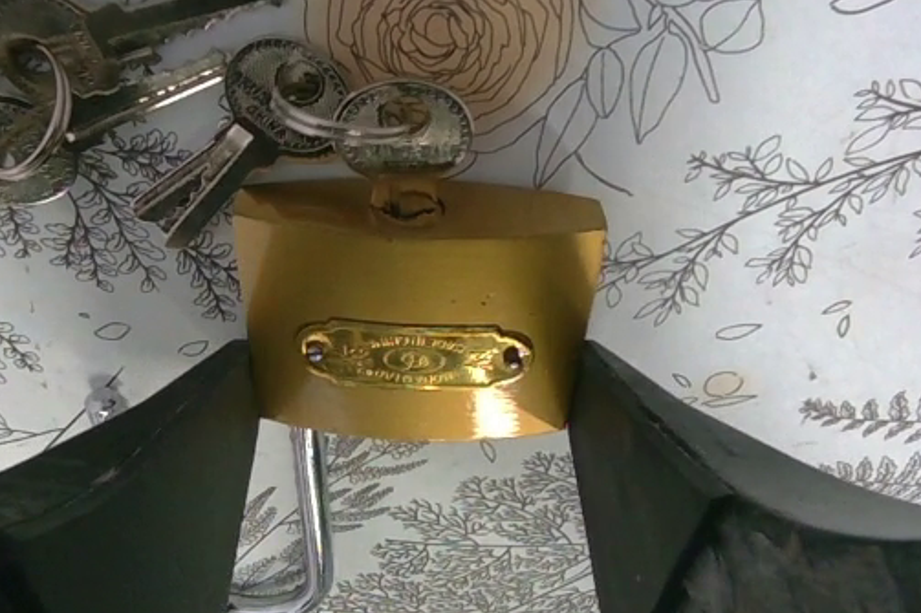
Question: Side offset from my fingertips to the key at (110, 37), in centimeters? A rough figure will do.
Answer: Close to 4 centimeters left.

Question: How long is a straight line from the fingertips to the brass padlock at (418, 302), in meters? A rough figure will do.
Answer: Around 0.03 meters, I'd say.

